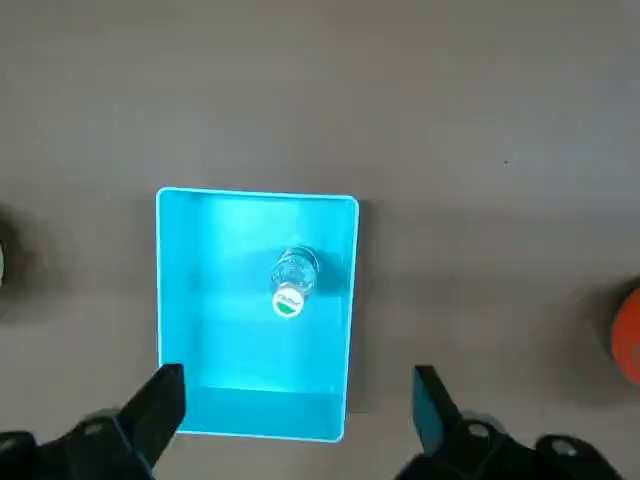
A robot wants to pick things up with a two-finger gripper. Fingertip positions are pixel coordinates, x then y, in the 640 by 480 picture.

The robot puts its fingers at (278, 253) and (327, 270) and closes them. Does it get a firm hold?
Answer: No

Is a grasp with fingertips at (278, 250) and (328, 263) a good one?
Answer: No

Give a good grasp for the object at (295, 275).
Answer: [[268, 278], [316, 295]]

